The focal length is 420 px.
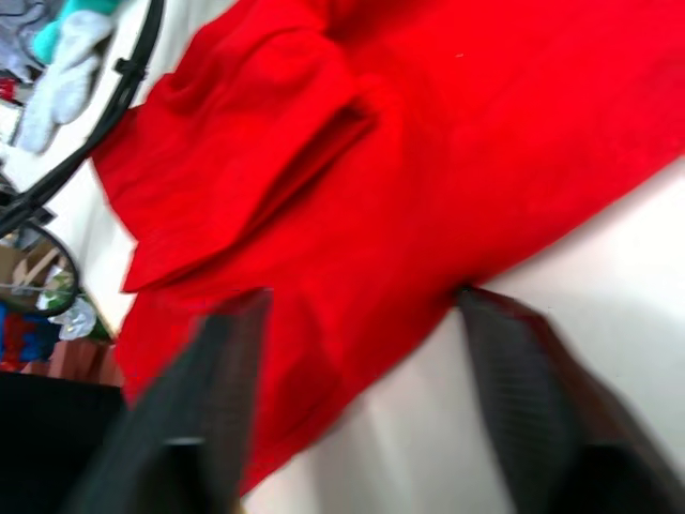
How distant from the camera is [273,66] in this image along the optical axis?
131 millimetres

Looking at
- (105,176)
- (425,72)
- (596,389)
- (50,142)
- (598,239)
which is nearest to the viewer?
(596,389)

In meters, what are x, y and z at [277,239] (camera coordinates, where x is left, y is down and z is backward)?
(0.020, -0.005, -0.129)

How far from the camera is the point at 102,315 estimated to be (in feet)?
0.717

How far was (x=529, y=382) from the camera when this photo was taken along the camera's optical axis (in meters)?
0.066

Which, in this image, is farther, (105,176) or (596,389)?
(105,176)

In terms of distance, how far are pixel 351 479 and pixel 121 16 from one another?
1.439ft

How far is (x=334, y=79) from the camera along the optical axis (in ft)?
0.396

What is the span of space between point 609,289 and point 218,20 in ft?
0.574

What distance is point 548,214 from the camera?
0.087m

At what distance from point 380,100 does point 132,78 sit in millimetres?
181

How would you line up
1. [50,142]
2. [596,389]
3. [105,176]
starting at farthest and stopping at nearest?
[50,142] → [105,176] → [596,389]

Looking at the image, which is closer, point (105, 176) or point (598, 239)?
point (598, 239)

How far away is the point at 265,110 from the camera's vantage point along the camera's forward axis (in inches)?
5.54

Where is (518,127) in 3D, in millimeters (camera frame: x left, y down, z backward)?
(-39, -28, -92)

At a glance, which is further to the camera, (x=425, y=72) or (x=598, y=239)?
(x=425, y=72)

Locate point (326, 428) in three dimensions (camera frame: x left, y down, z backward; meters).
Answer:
(0.004, 0.046, -0.112)

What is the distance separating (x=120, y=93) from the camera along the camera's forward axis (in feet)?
0.757

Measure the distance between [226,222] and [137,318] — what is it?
55 millimetres

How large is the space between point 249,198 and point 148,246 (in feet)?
0.180

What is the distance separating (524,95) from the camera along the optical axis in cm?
9.4

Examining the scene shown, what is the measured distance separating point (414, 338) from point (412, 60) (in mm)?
81

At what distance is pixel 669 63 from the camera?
7.9cm
